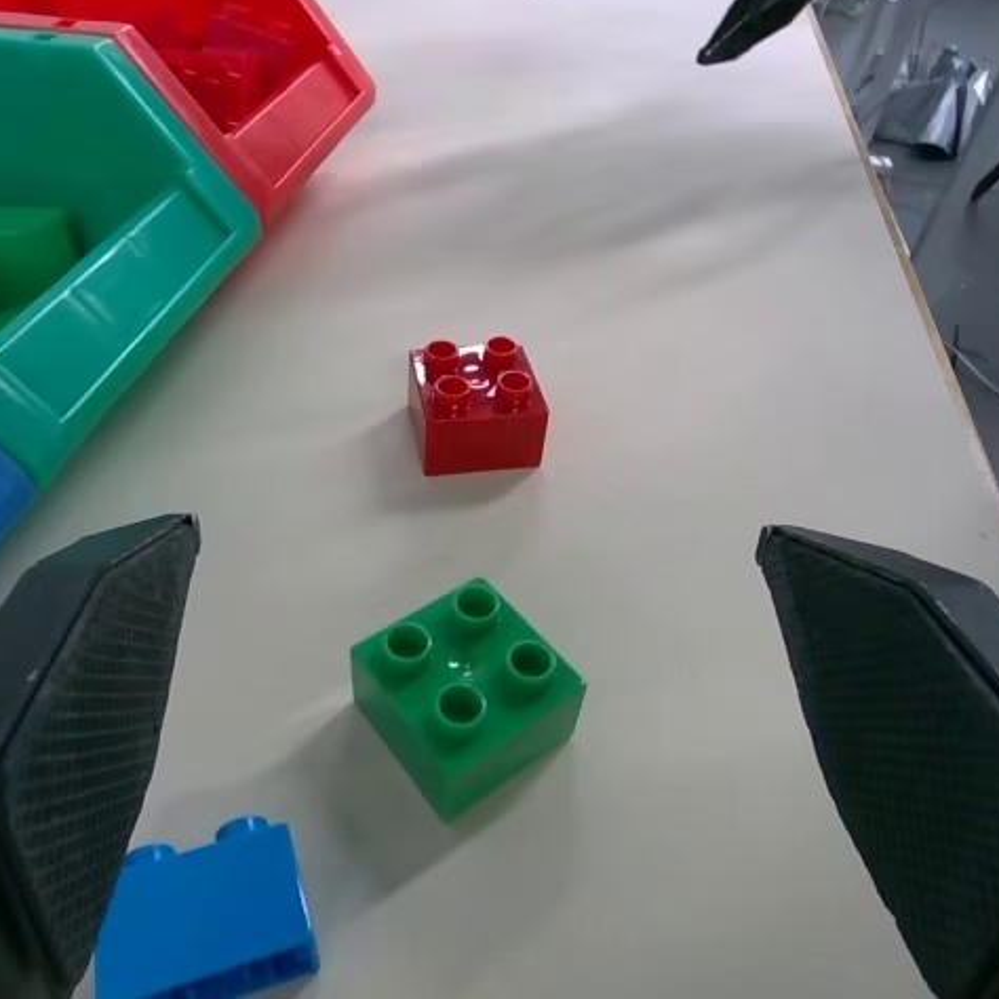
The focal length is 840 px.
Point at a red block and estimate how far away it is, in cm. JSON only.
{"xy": [477, 403], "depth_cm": 21.2}
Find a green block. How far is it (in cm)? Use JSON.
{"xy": [468, 692], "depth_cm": 14.5}
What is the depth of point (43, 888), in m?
0.06
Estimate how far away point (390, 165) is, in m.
0.35
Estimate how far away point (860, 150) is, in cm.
35.3
